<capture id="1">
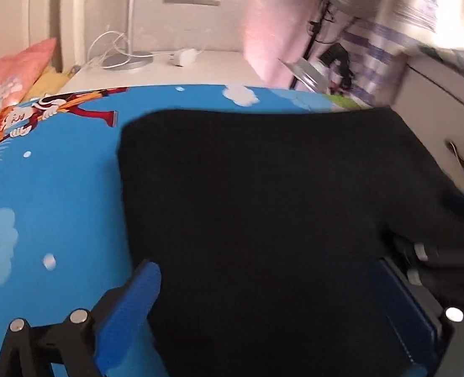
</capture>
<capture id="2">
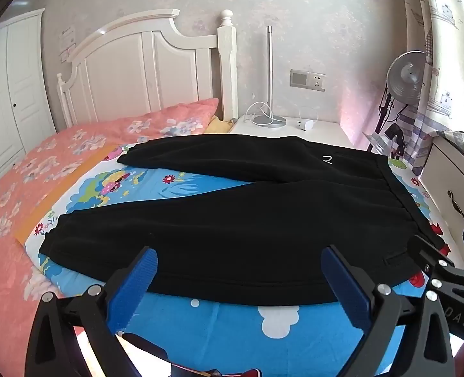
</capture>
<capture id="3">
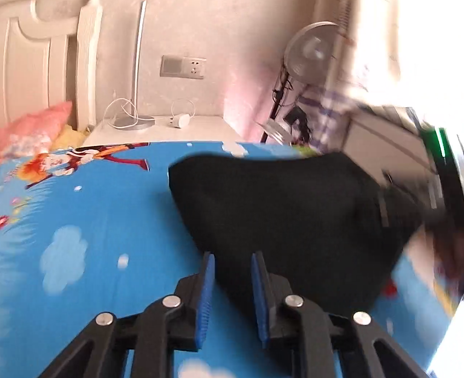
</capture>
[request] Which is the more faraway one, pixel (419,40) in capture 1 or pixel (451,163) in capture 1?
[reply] pixel (419,40) in capture 1
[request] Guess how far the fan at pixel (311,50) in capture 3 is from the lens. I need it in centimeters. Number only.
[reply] 68.6
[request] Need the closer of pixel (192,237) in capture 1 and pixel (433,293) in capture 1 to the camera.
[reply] pixel (433,293) in capture 1
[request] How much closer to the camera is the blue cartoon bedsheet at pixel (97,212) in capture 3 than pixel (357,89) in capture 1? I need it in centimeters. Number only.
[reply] 31.6
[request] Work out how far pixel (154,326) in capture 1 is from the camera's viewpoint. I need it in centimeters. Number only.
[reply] 13.4
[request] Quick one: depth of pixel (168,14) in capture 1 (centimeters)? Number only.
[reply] 66.4
